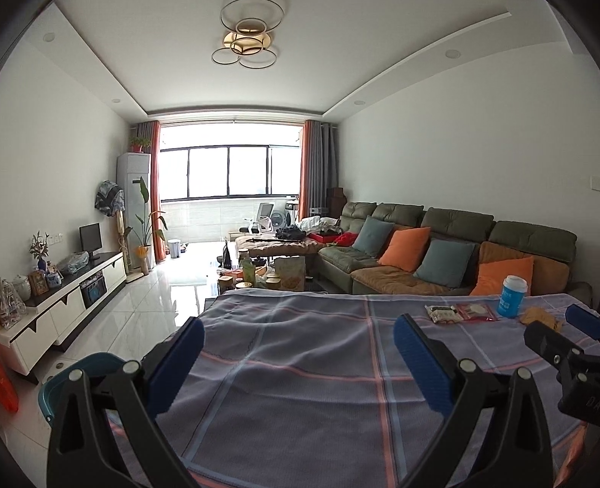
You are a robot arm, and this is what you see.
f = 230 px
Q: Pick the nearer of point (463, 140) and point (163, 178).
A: Point (463, 140)
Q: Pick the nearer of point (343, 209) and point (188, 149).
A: Point (343, 209)
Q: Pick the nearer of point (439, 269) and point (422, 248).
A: Point (439, 269)
